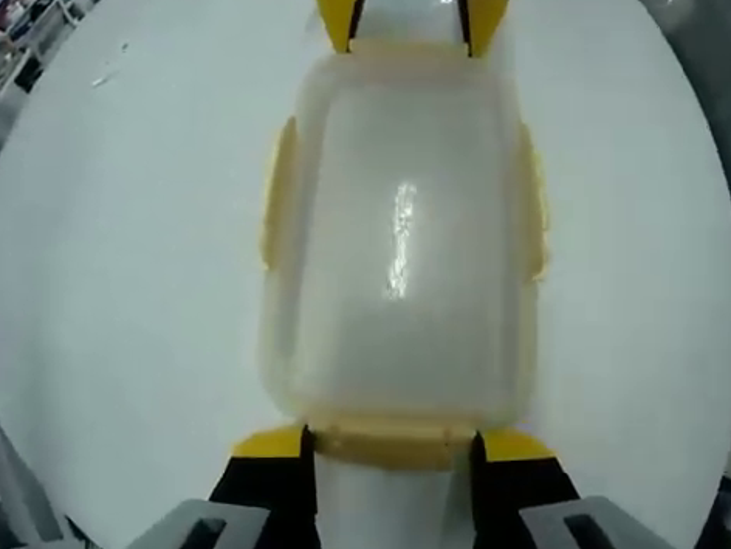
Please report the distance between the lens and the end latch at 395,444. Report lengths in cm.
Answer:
about 11.0 centimeters
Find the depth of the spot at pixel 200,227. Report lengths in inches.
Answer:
about 6.4 inches
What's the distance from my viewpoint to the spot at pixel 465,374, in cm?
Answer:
about 12.0 centimeters
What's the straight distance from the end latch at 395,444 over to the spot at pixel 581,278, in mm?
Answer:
about 108 millimeters
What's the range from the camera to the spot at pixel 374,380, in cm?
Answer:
about 12.6 centimeters
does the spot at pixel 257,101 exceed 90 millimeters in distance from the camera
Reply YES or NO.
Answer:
YES
